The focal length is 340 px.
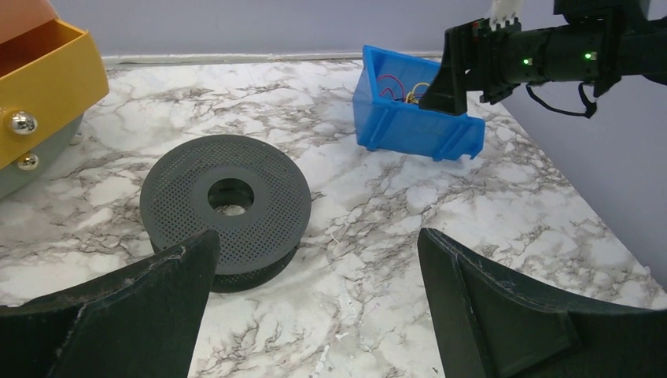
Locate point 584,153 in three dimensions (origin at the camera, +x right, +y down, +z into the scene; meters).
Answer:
(0.539, -0.087, 0.732)

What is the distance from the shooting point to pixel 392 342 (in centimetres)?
43.5

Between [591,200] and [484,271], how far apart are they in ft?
2.712

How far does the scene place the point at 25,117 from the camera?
1.028 feet

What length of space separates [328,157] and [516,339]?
523 millimetres

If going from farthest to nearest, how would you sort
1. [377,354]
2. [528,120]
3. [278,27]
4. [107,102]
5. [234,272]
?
[528,120], [278,27], [107,102], [377,354], [234,272]

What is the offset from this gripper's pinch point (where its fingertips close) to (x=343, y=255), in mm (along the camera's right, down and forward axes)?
(17, 70, 336)

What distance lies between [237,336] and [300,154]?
296mm

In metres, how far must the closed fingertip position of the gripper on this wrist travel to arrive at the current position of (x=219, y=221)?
0.276

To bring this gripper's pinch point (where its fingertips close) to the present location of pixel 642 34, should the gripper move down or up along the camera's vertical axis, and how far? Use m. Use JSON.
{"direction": "up", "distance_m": 0.156}

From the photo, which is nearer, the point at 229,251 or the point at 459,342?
the point at 459,342

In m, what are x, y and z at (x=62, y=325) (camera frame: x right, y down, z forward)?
(-0.050, 0.024, 0.062)

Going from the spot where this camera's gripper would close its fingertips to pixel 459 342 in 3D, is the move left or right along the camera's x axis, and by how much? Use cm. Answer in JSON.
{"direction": "right", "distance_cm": 4.5}

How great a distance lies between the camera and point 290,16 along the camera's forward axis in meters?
0.661

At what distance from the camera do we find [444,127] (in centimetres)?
58.4

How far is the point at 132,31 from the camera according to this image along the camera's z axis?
1.860 ft

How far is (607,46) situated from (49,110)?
0.550 m

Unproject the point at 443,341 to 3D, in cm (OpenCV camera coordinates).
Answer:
(3.7, 5.1, 11.7)

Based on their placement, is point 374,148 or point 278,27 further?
point 278,27

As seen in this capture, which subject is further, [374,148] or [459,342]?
[374,148]

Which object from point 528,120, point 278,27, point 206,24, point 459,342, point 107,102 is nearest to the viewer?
point 459,342

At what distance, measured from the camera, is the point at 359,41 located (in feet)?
2.579

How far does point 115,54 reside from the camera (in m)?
0.583

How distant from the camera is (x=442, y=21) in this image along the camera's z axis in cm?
84.1

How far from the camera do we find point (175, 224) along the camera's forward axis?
376mm

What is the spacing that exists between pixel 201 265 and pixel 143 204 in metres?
0.301

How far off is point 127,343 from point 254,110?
55.5cm
